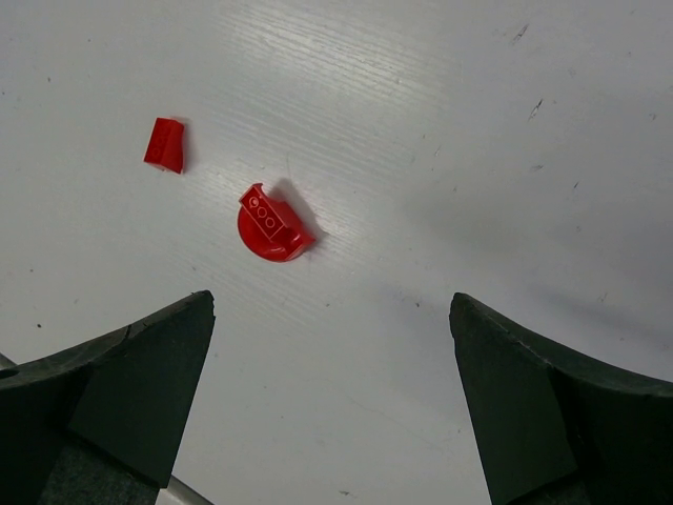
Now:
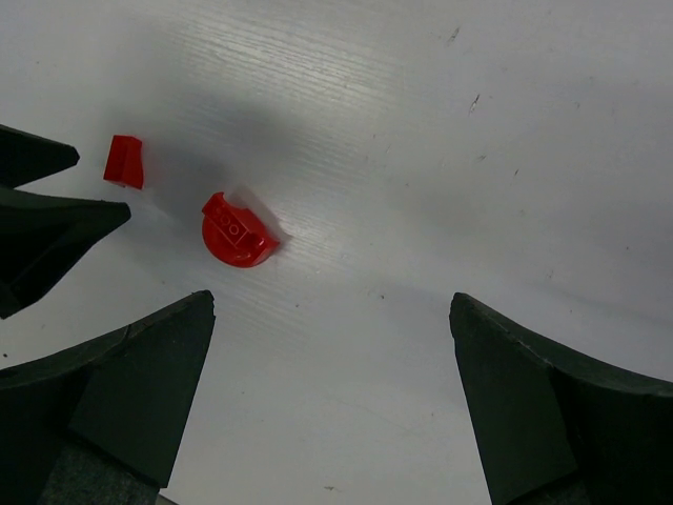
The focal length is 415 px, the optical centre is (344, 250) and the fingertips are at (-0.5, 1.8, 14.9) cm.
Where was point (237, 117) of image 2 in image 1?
[282, 107]
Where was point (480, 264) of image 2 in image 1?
[526, 280]
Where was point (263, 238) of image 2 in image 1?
[299, 234]
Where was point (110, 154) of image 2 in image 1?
[152, 136]
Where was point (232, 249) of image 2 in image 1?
[267, 243]
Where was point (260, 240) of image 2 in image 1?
[295, 235]
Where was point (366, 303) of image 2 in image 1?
[399, 309]
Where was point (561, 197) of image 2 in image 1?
[623, 215]
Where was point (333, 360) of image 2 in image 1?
[360, 364]
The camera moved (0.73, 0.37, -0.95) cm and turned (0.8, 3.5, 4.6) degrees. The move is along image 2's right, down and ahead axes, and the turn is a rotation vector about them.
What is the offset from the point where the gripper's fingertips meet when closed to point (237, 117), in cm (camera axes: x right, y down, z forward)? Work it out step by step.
Same point in image 1: (282, 107)
Lens distortion: small
Without the rotation = (282, 107) rotated by (-0.8, -3.5, -4.6) degrees = (245, 118)
Parallax in x = 245 - 237 = 8 px, too small to triangulate
Estimated depth ≈ 25.8 cm
Right of the camera = (x - centre x) · depth / focal length = (237 - 344) · 25.8 / 415 = -6.7 cm
Down from the camera = (y - centre y) · depth / focal length = (117 - 250) · 25.8 / 415 = -8.3 cm
Offset = (right, down, depth) - fingertips = (-6.7, -8.3, 25.8) - (-0.5, 1.8, 14.9) = (-6.2, -10.1, 10.9) cm
If I closed now, would that point be between the fingertips? no
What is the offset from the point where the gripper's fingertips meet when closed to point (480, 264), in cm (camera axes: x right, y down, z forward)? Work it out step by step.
Same point in image 1: (526, 280)
Lens distortion: small
Without the rotation = (526, 280) rotated by (-0.8, -3.5, -4.6) degrees = (499, 272)
Parallax in x = 499 - 480 = 19 px
Pixels from centre = 499 - 344 = 155 px
Depth = (focal length · move right - pixels from centre · move ahead) / parallax = (415 · 0.73 - 155 · (-0.95)) / 19 = (302.95 - (-147.25)) / 19 = 450.2 / 19 = 23.7 cm
Right of the camera = (x - centre x) · depth / focal length = (480 - 344) · 23.7 / 415 = 7.8 cm
Down from the camera = (y - centre y) · depth / focal length = (264 - 250) · 23.7 / 415 = 0.8 cm
Offset = (right, down, depth) - fingertips = (7.8, 0.8, 23.7) - (-0.5, 1.8, 14.9) = (8.3, -1.0, 8.8) cm
If I closed now, would that point be between the fingertips? no
